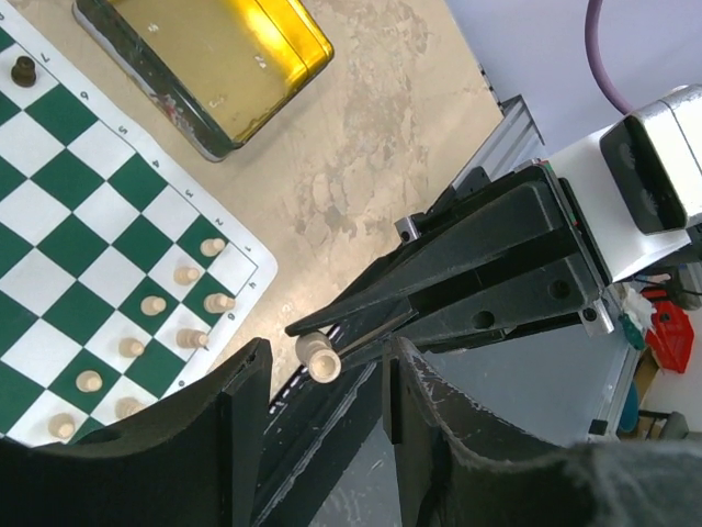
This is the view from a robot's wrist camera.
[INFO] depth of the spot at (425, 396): 0.095 m
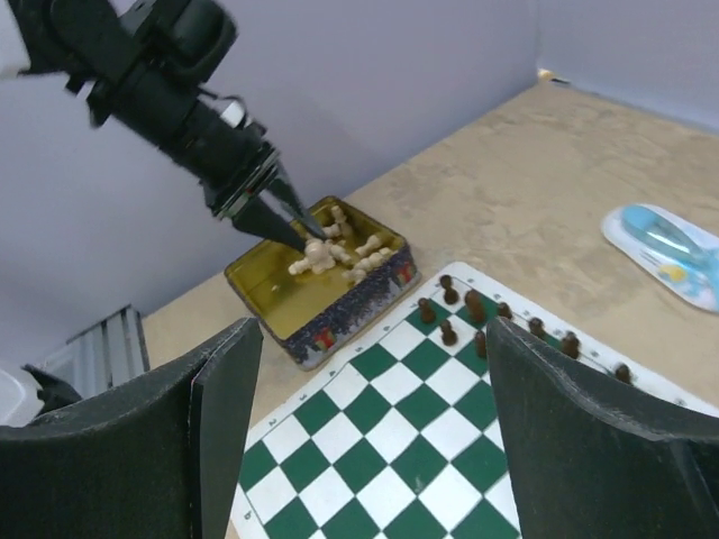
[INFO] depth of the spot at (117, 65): 0.350 m
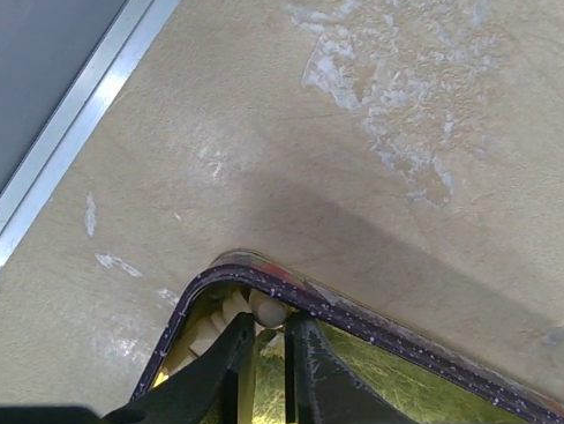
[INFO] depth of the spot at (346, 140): 0.183 m
